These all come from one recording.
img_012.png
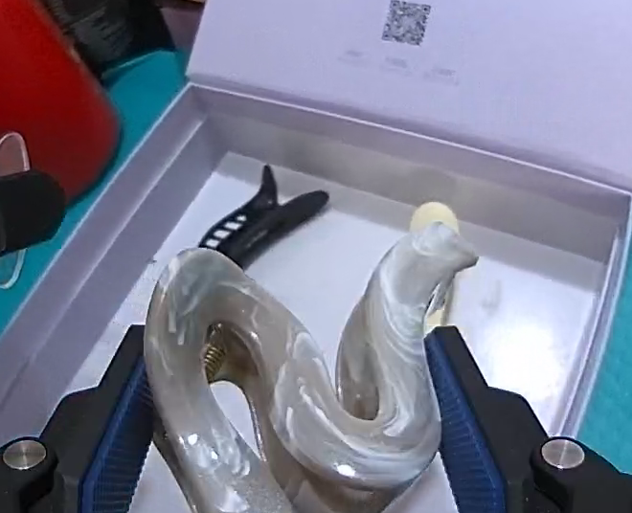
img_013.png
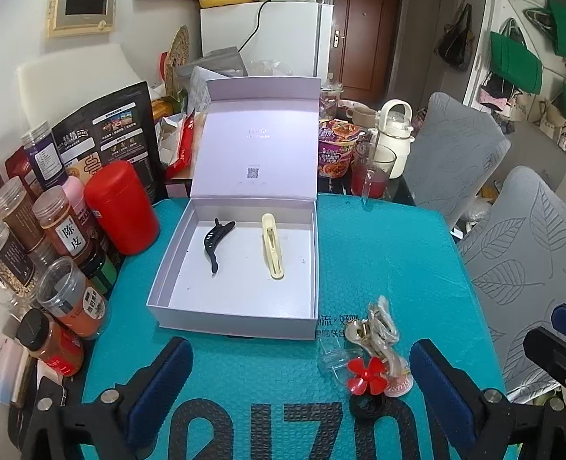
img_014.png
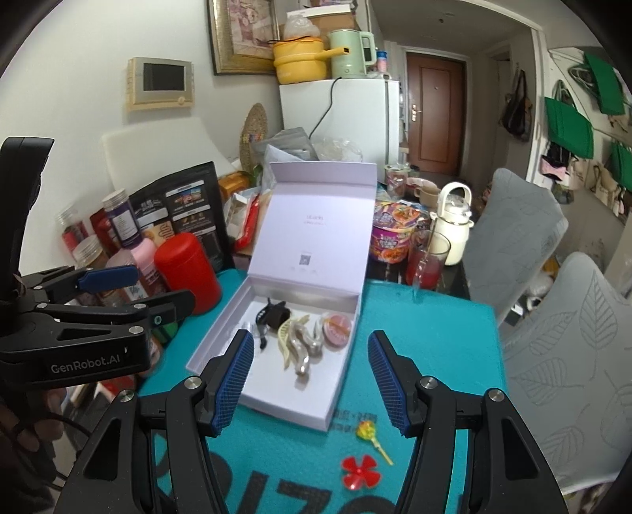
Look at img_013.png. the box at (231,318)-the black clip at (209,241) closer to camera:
The box
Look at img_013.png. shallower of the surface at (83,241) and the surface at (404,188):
The surface at (83,241)
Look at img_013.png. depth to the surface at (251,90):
480 millimetres
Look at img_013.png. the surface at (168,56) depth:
536 millimetres
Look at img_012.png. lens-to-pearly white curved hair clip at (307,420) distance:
104 millimetres
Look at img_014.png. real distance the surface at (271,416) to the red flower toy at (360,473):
151 millimetres
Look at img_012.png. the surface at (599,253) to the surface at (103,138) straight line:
283 millimetres
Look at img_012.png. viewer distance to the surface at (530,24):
209 millimetres
